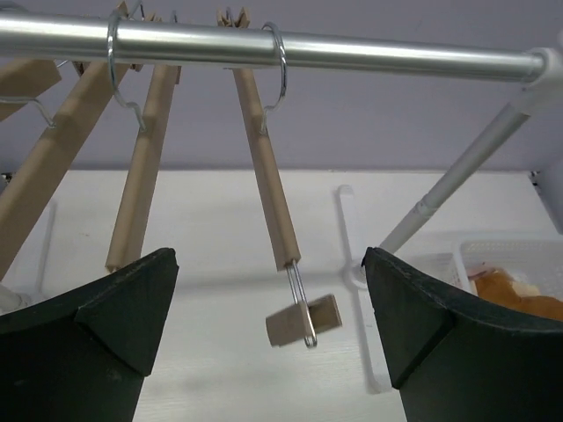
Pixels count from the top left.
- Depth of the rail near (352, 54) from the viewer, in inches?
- The camera is 7.5 in from the rail near (352, 54).
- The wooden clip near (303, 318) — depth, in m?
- 0.197 m.
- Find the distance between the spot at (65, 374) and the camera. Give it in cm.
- 7.4 cm, roughly.
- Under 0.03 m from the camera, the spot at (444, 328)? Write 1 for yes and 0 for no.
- 0
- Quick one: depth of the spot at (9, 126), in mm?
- Maybe 523 mm.
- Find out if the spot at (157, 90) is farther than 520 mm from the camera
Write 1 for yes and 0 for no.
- 0
